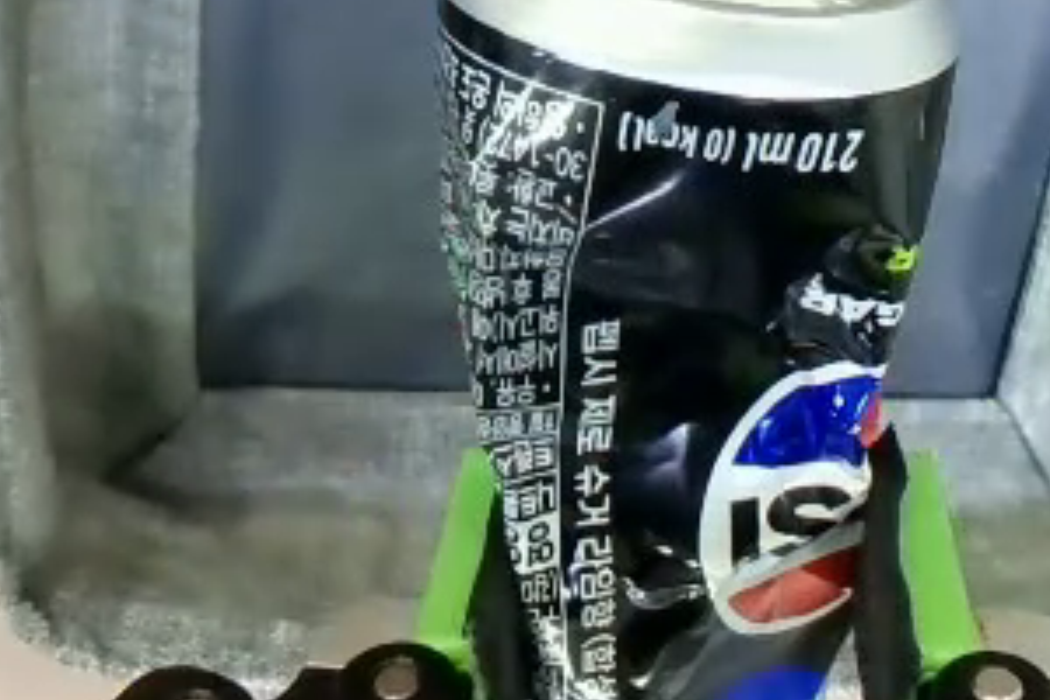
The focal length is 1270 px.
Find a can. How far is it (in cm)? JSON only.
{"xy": [698, 92], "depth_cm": 10.2}
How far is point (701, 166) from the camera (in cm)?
10.6
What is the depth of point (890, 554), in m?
0.129
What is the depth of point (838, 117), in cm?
10.6
